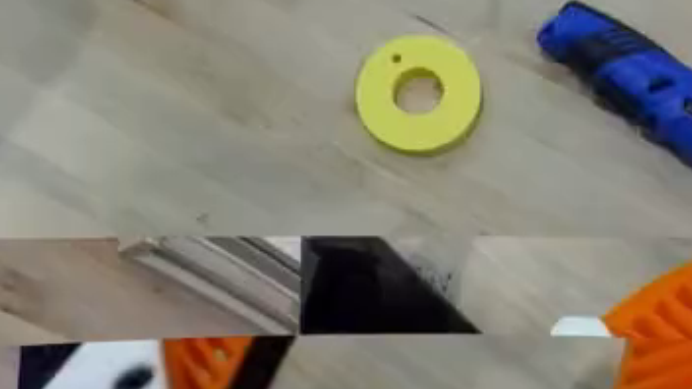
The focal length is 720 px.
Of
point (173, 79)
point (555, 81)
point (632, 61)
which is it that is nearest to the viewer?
point (632, 61)

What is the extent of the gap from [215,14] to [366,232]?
21.3cm

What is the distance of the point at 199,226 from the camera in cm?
52.9

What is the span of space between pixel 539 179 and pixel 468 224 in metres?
0.060

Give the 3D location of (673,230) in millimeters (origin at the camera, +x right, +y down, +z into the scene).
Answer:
(225, 25, 473)

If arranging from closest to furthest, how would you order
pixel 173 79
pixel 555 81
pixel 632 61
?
pixel 632 61 → pixel 555 81 → pixel 173 79

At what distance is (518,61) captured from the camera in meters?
0.525

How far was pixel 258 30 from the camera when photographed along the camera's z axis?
56.7 cm

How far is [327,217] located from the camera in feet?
1.692

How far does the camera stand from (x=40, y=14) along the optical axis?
600 millimetres

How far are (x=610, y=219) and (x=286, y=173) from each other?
23.3cm

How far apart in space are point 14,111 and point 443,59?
0.328 meters

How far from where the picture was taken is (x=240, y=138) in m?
0.544

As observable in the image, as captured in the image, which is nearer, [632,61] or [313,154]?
[632,61]

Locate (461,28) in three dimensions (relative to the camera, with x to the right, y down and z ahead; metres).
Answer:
(0.087, -0.125, 0.540)

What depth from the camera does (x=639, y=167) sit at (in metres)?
0.488

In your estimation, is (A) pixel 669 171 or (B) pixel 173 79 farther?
(B) pixel 173 79

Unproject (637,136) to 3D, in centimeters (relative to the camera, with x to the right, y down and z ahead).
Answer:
(20.8, -4.2, 49.5)

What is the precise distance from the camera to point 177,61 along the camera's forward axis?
0.570 m

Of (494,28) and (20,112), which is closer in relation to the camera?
(494,28)

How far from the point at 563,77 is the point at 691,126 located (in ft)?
0.330

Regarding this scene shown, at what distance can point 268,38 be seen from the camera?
56.4 cm

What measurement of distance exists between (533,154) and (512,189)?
31 mm
